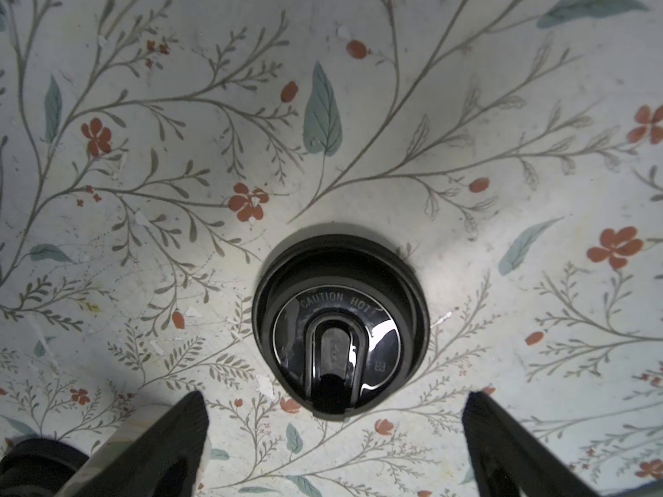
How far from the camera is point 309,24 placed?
0.372 feet

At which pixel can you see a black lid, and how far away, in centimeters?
(339, 325), 13.5 centimeters

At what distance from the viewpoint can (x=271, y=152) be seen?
0.432 ft

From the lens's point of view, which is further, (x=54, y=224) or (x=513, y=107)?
(x=54, y=224)

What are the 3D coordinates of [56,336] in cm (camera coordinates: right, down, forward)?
(-17.0, 5.1, 18.6)

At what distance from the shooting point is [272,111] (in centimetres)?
12.6

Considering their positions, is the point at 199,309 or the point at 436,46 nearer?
the point at 436,46

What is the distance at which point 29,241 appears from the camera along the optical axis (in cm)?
16.5

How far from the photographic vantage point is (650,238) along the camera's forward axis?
0.122m

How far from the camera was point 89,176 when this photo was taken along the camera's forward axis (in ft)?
0.484

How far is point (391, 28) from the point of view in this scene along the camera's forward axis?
110 mm

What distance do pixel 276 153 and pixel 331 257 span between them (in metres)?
0.050

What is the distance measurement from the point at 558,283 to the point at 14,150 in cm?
27.0

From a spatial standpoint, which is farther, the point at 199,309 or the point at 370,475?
the point at 370,475

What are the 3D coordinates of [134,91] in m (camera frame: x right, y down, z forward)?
(-0.087, -0.065, 0.131)

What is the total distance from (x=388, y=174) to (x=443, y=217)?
3.1cm

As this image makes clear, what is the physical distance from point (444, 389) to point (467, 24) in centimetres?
16.1

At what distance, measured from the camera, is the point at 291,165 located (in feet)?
0.435
